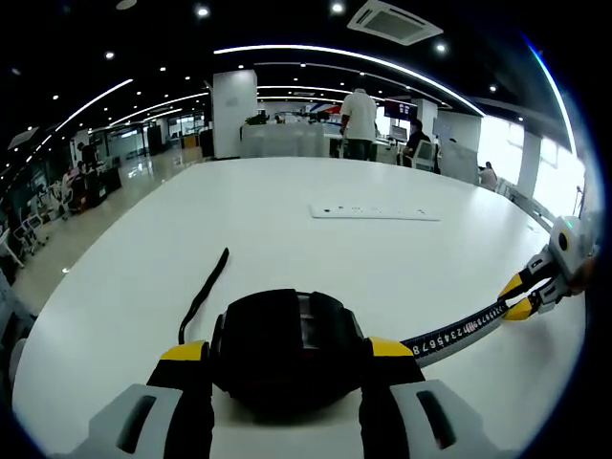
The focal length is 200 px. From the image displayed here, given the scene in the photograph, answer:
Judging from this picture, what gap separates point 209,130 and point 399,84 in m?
5.840

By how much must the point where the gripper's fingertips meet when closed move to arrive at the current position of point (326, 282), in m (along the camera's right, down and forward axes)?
(0.032, -0.013, 0.103)

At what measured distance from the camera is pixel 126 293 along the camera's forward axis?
181 mm

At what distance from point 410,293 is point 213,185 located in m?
0.514

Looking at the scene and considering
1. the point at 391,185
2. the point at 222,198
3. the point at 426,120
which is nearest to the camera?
the point at 222,198

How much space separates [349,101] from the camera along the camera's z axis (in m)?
2.272

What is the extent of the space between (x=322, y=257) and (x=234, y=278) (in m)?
0.111

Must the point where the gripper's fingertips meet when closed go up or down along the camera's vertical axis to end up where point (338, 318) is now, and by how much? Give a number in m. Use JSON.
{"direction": "up", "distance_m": 0.022}

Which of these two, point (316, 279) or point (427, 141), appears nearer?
point (316, 279)

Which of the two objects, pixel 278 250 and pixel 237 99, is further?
pixel 237 99

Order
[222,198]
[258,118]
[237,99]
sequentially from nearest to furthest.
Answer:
1. [222,198]
2. [258,118]
3. [237,99]

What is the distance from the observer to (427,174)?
0.797 metres

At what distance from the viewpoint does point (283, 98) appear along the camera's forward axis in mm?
5143

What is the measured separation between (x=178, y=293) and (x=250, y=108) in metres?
5.777

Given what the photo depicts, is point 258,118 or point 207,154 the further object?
point 207,154

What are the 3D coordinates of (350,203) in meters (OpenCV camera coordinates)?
(0.116, -0.079, 0.406)

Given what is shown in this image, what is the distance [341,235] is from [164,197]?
44.6cm

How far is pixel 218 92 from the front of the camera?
4.153 m

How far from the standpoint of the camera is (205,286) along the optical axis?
0.650 feet

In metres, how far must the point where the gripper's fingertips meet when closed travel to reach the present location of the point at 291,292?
0.042

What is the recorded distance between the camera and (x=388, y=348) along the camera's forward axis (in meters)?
0.079

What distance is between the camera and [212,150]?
16.287 ft

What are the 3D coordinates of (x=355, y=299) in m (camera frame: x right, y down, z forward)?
(0.063, 0.060, 0.196)

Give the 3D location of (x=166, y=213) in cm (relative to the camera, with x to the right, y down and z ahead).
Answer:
(-26.6, -5.8, 36.1)

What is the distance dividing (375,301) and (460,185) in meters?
0.965

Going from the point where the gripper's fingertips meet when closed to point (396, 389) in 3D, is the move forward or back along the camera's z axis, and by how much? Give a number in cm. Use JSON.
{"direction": "back", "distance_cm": 6.5}

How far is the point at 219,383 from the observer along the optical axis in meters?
0.080
